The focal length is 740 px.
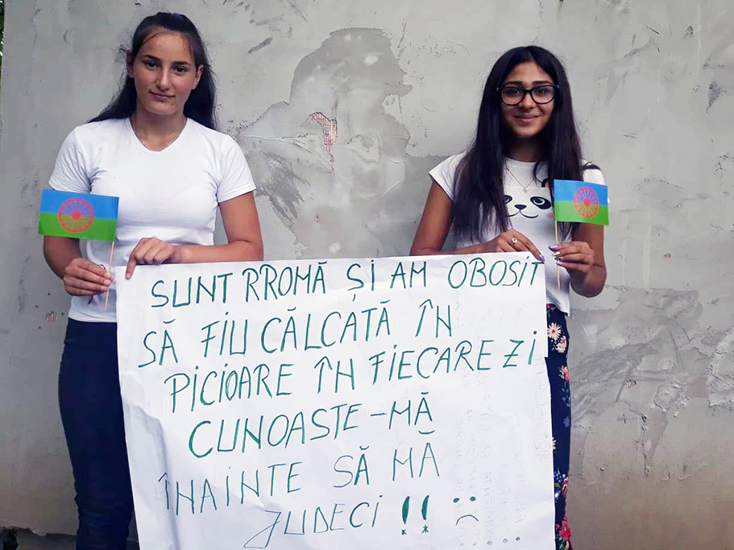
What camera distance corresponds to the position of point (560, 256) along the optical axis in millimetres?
2068

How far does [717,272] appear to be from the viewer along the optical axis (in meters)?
2.93

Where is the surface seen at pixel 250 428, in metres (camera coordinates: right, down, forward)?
(-0.32, 0.42, 2.03)

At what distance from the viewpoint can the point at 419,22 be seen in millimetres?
2814

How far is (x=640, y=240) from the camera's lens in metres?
2.91

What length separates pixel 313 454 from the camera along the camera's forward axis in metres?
2.04

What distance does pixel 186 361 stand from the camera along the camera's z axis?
202 centimetres

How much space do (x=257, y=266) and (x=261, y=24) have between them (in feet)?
3.91

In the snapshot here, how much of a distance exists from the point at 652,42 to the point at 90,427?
241 centimetres

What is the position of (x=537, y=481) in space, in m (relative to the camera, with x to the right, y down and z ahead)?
(0.47, 0.58, 2.07)

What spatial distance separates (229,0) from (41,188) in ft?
3.33

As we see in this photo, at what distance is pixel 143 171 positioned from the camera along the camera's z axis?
205 centimetres

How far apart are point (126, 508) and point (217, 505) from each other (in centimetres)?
35

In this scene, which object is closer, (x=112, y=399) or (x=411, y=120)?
(x=112, y=399)

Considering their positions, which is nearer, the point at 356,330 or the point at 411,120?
the point at 356,330

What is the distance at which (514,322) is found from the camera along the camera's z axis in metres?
2.10

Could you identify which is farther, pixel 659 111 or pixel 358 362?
pixel 659 111

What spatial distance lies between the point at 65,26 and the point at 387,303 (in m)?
1.74

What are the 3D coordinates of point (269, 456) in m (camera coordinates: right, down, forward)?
(-0.27, 0.50, 2.03)

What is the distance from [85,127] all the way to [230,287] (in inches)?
24.5

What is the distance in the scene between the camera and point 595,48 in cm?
283
